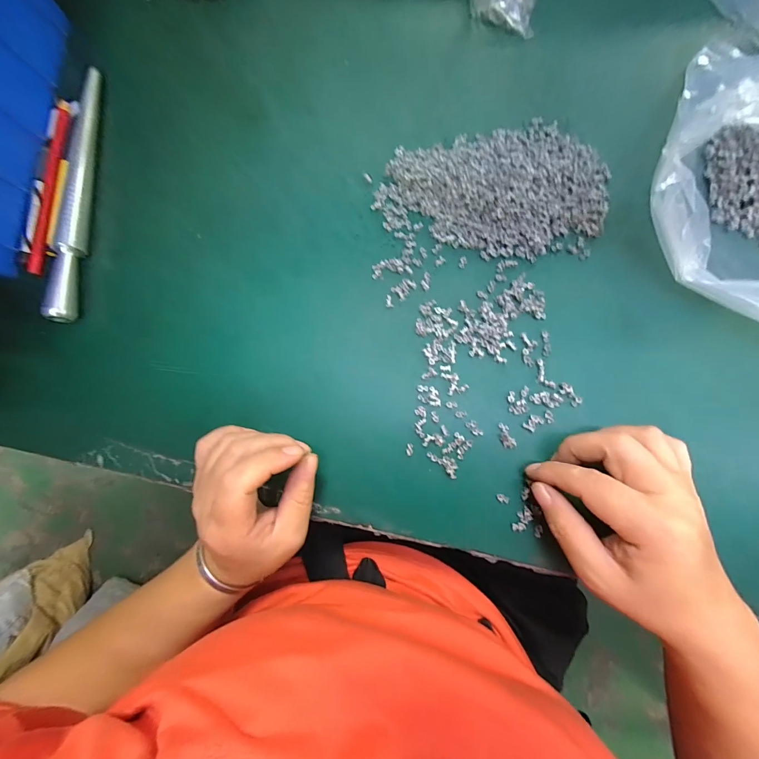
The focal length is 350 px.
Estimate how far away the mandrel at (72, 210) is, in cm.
30.1
